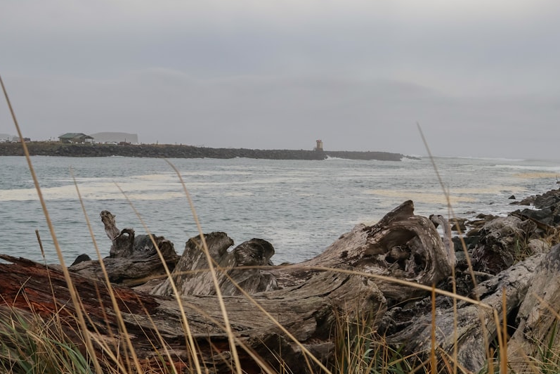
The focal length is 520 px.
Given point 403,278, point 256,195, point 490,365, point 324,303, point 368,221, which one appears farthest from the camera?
point 256,195

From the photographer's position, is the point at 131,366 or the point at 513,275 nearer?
the point at 131,366

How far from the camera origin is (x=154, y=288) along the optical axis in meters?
5.10

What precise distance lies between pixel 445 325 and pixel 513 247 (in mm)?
3557

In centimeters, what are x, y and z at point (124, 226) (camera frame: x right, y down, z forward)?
(-507, 128, 1697)

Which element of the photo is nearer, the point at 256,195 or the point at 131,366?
the point at 131,366

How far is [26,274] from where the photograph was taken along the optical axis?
2997 mm

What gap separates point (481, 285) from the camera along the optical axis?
478 centimetres

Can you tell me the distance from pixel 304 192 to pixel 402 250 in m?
27.4

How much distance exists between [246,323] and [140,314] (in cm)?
62

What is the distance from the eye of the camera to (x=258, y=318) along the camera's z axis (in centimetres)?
315

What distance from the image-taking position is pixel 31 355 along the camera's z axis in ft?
7.53

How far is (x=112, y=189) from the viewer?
108 ft

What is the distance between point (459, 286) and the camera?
548 cm

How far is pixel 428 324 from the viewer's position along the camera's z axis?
3802mm

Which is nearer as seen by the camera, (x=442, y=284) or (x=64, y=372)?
(x=64, y=372)

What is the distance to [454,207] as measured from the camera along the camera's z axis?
23488 millimetres

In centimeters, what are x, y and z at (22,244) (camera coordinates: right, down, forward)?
(-641, 145, 1301)

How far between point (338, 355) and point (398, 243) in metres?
3.22

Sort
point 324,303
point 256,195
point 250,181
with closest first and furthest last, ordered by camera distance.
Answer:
point 324,303, point 256,195, point 250,181

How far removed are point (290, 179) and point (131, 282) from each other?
142 feet

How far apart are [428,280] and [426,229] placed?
0.56m

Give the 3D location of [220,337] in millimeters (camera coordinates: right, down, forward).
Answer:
(-328, 830, 2838)
